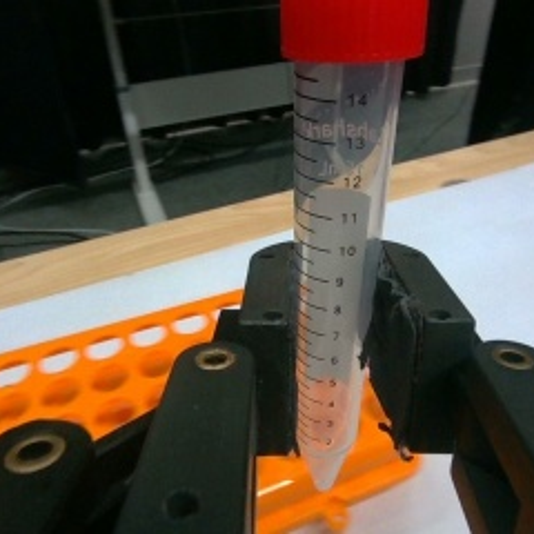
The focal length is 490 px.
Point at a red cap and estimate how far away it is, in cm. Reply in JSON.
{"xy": [337, 30], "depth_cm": 5.8}
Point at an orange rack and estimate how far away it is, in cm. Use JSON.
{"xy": [87, 379], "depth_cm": 23.3}
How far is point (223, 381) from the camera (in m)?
0.07
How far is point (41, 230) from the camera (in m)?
1.59
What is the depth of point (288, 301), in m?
0.08
